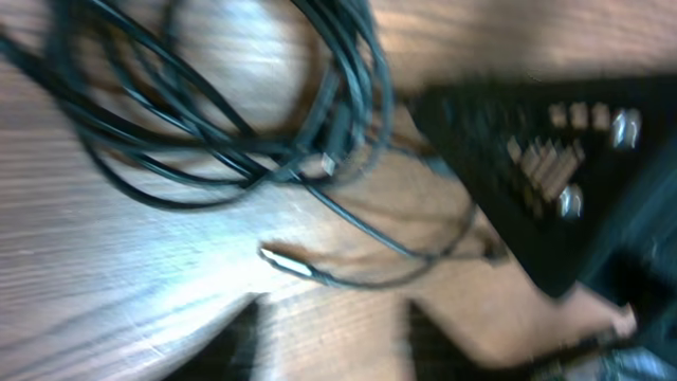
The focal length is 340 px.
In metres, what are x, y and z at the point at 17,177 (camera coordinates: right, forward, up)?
(-0.127, 0.134, 0.005)

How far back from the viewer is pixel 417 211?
0.223 metres

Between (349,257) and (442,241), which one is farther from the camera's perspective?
(442,241)

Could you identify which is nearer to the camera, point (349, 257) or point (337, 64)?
point (337, 64)

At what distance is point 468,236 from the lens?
0.830 ft

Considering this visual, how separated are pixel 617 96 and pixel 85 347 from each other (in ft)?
0.800

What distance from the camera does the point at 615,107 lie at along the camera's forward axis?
0.086 m

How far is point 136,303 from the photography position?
6.92 inches

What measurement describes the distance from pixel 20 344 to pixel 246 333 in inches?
6.62

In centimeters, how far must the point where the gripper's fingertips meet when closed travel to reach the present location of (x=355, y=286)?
13.9

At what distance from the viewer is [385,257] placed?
23.0 centimetres

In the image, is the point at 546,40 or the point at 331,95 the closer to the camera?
the point at 331,95

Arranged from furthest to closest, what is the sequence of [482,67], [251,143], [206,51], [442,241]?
[442,241]
[482,67]
[251,143]
[206,51]

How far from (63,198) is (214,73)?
0.082 meters

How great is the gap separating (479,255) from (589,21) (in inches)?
6.75

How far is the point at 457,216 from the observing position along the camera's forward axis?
9.41 inches

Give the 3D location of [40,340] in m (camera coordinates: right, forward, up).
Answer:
(-0.145, 0.165, -0.072)

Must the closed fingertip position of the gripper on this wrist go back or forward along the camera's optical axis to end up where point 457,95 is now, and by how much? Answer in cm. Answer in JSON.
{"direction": "forward", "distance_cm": 2.8}

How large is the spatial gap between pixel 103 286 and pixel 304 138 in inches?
4.77

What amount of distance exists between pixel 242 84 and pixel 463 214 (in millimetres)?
171

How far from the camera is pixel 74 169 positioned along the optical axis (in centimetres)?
14.0

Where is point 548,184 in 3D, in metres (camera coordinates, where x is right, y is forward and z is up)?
(0.058, 0.095, 0.002)

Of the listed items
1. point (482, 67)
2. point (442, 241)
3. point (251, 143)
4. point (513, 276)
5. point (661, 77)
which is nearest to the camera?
point (661, 77)

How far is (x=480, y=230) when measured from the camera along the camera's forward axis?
256mm

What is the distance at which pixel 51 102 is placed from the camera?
128 millimetres

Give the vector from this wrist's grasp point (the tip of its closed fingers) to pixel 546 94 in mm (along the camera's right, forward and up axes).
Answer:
(61, 4, 62)

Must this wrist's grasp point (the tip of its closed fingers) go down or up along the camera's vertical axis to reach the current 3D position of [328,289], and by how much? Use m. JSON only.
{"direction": "down", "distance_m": 0.030}
